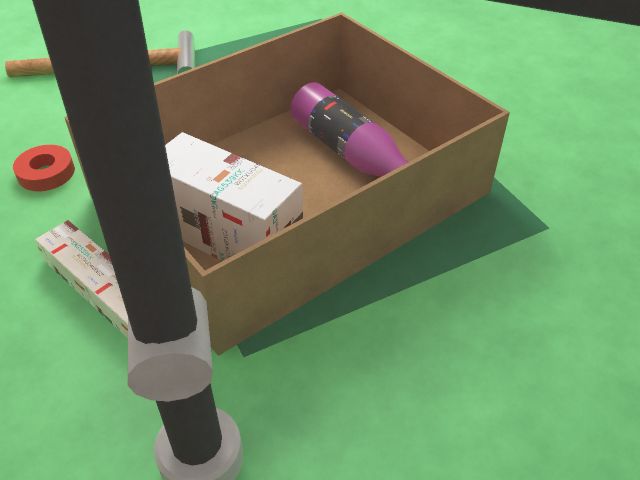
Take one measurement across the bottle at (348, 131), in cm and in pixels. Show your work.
Real size: about 5.8 cm
Edge pixels: (334, 150), (362, 114)
Size in the image = sqrt((362 - 334)^2 + (150 - 114)^2) = 46 px
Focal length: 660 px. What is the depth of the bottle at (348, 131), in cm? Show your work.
Distance = focal length * real size / size in the image = 660 * 5.8 / 46 = 83.2 cm
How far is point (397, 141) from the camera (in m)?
0.90
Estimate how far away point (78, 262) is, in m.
0.70
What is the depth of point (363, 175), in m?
0.85
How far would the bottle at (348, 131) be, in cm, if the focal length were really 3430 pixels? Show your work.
Distance = focal length * real size / size in the image = 3430 * 5.8 / 46 = 432.5 cm
